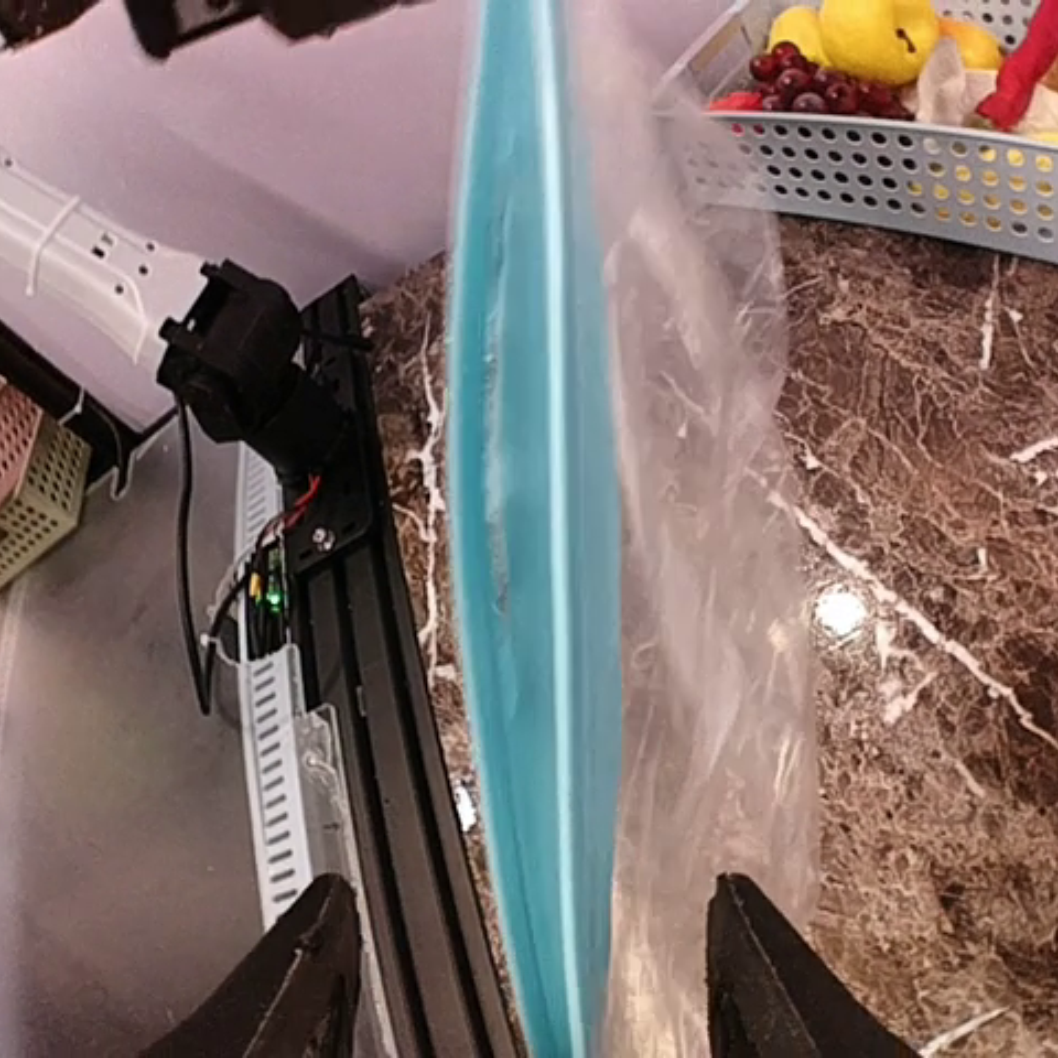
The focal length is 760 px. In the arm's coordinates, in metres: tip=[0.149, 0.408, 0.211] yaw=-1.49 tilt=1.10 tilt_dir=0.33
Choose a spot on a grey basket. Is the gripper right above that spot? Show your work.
Grey basket: pixel (984, 188)
Where the gripper would land: (768, 944)
Error right in the picture ≈ 0.184 m
Error up in the picture ≈ 0.308 m
Picture right, in the arm's axes = (cos(yaw), sin(yaw)) = (cos(-1.49), sin(-1.49)) = (0.081, -0.997)
Picture up, in the arm's axes = (-sin(yaw), cos(yaw)) = (0.997, 0.081)
Move = error right * picture right + error up * picture up = 0.184 * (0.081, -0.997) + 0.308 * (0.997, 0.081) = (0.322, -0.159) m
Goal = tip + move = (0.149, 0.408) + (0.322, -0.159) = (0.471, 0.249) m
Length of the move = sqrt(0.322^2 + (-0.159)^2) = 0.359 m
Lined up (within 0.02 m)? 0.359 >= 0.02, so no
